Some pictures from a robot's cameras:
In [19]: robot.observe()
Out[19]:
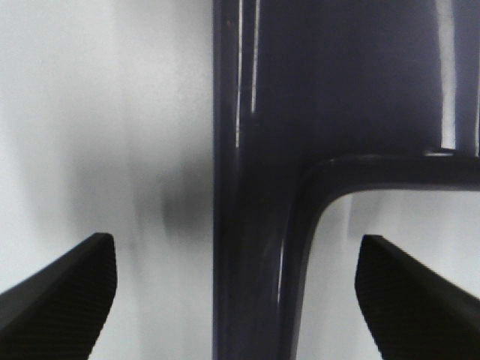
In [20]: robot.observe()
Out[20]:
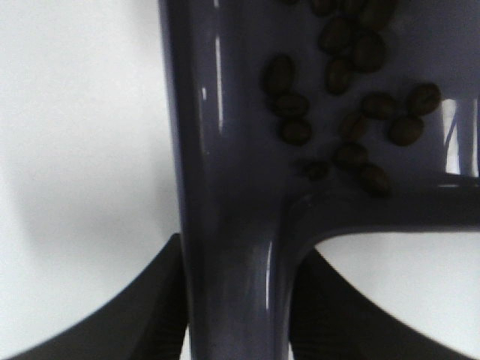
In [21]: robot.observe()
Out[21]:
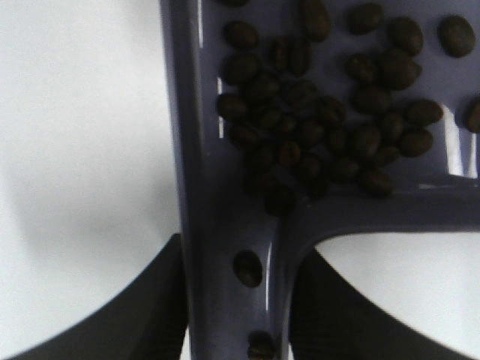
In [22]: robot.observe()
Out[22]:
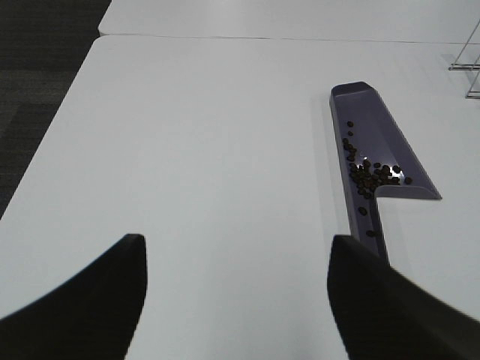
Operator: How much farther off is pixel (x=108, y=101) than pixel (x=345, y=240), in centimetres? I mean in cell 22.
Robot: 43.9
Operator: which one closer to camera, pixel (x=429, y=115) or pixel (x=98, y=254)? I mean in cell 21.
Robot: pixel (x=429, y=115)
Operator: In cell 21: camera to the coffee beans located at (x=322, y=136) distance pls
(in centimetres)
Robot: 11.6
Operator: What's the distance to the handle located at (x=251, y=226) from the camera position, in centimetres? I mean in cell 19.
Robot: 13.4
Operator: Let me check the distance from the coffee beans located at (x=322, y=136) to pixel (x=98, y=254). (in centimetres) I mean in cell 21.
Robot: 9.1
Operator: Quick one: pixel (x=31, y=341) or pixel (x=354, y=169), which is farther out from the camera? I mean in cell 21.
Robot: pixel (x=31, y=341)
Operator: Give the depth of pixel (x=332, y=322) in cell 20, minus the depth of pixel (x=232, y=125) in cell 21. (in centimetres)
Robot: -4.6
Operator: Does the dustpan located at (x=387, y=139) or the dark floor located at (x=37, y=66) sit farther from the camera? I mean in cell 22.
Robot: dark floor
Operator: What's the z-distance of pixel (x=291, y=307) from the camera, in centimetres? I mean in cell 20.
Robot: 10.7
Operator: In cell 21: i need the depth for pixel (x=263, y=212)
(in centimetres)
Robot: 12.4
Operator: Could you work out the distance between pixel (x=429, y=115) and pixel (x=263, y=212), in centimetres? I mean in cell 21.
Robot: 5.9
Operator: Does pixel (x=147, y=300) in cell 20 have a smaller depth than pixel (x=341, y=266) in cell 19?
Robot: yes
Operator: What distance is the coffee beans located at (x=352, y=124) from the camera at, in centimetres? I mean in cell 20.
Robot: 11.9
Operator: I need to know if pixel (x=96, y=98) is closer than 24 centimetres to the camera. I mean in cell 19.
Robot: yes
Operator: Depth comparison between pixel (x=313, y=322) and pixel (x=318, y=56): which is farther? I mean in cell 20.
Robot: pixel (x=318, y=56)
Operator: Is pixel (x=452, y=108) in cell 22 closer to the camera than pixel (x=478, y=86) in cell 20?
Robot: no
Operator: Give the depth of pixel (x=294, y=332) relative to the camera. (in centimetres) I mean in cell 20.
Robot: 10.5
